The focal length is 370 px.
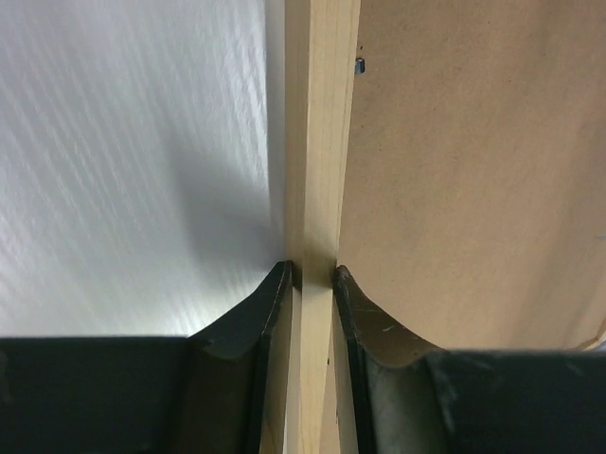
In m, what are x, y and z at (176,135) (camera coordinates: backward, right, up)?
(-0.104, -0.037, 0.026)

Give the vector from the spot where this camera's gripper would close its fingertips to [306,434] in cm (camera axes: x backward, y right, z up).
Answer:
(-3.9, -0.2, -8.7)

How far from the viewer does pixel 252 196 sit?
12.5 centimetres

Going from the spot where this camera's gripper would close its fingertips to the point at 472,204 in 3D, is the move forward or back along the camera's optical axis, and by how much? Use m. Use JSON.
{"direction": "forward", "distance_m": 0.036}

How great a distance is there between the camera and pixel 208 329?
83mm

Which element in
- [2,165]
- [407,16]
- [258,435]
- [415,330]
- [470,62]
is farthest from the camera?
[415,330]

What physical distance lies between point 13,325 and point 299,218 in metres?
0.093

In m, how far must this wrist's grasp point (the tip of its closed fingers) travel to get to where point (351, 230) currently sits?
0.025

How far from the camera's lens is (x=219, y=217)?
0.124 m

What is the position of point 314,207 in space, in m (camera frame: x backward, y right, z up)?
(-0.123, 0.002, 0.007)

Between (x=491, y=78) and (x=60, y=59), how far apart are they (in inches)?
5.77

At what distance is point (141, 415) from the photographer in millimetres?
30

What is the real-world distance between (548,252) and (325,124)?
8.80 inches

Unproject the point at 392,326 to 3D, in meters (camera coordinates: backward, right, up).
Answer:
(-0.085, 0.019, -0.023)

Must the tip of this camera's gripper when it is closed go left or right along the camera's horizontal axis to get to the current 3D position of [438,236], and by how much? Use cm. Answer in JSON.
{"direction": "right", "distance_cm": 6.5}

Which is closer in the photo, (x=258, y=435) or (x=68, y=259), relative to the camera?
(x=258, y=435)

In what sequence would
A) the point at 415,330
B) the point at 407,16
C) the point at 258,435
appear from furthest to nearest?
the point at 415,330, the point at 407,16, the point at 258,435

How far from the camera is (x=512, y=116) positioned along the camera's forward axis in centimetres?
16.5

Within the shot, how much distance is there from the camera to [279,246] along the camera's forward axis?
0.142 metres

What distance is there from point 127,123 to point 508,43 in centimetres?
14.0

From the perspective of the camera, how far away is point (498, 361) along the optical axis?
0.105ft

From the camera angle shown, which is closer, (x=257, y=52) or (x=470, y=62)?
(x=257, y=52)

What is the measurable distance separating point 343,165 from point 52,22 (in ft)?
0.270

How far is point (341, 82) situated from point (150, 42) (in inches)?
2.03

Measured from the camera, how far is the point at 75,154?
0.094 m

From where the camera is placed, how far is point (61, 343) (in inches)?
1.34
